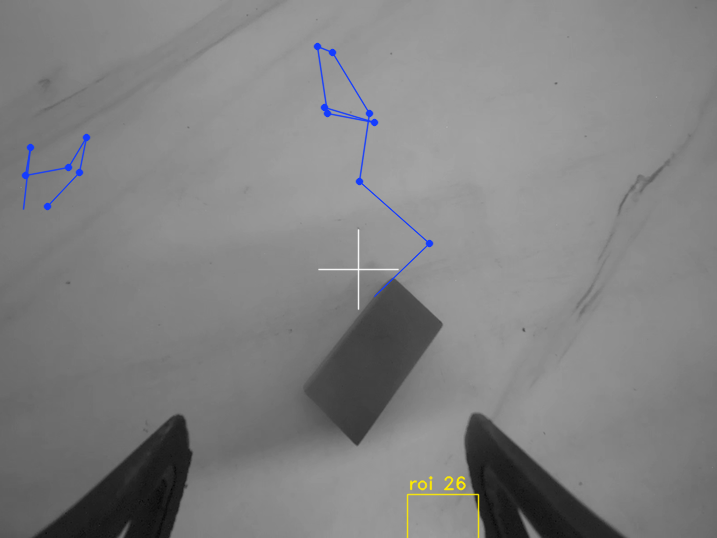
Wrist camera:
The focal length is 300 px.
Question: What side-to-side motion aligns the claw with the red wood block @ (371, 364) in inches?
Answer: right: 0.8in

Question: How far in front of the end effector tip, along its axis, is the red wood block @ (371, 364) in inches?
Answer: 1.4in

